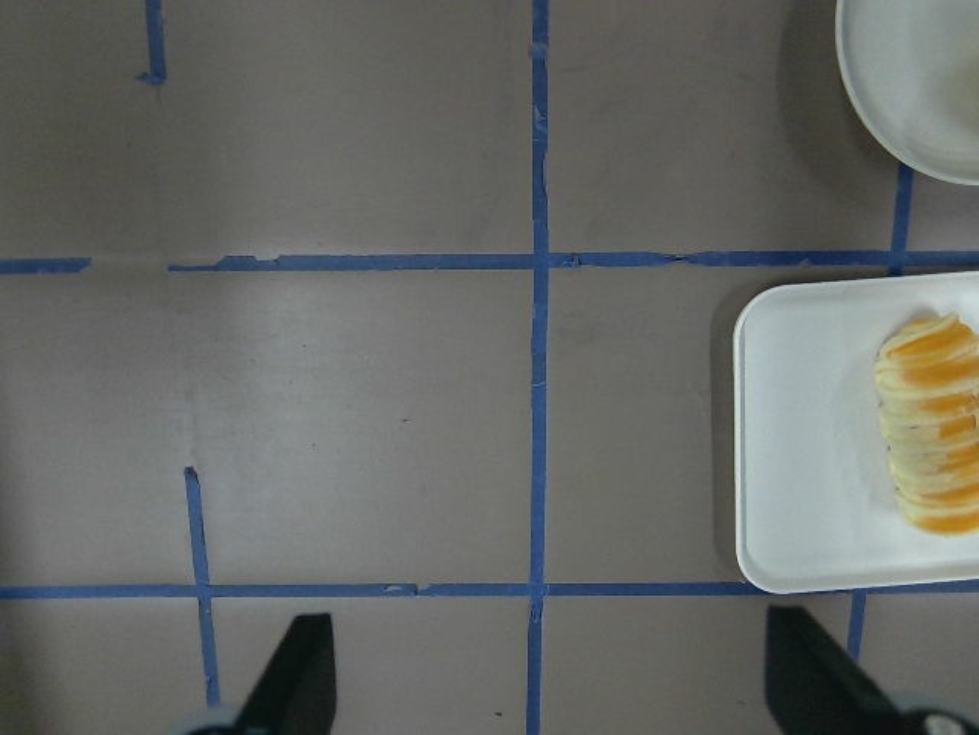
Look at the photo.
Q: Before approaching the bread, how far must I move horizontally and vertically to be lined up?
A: 26.1cm right / 2.3cm up
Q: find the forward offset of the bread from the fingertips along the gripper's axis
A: roughly 29.4cm
